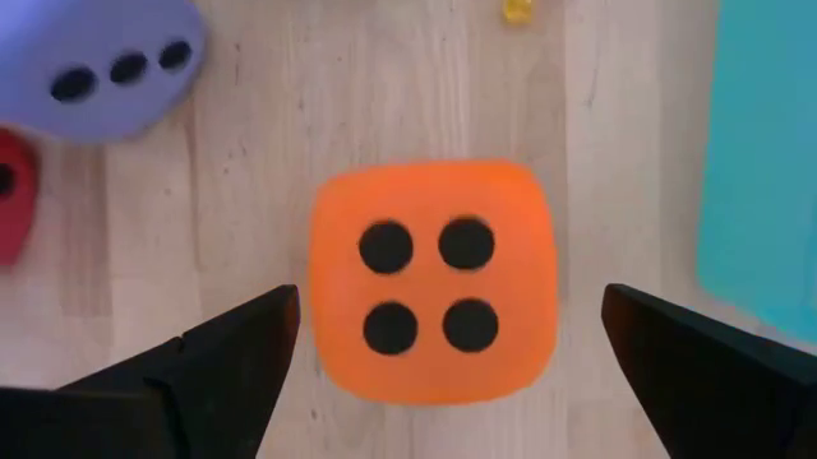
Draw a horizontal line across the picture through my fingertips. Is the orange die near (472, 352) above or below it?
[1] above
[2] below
2

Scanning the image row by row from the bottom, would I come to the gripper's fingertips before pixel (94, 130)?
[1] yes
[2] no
1

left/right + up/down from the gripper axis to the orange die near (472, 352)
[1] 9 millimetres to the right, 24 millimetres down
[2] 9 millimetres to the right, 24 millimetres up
1

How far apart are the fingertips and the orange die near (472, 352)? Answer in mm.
27 millimetres.

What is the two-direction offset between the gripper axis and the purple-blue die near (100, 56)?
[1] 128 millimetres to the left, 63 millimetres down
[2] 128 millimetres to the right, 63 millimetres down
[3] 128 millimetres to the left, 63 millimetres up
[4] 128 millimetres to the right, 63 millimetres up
3

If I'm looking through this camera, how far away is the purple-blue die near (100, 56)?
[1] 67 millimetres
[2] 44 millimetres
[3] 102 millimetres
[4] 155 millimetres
4

